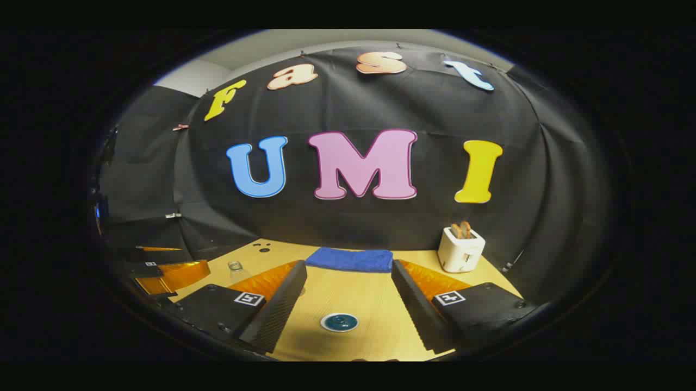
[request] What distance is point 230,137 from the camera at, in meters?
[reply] 0.681 m or so.
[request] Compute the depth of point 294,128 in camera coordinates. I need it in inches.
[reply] Somewhere near 24.8 in.
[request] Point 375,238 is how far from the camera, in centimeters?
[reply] Close to 74.5 cm.
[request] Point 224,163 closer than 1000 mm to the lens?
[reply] yes
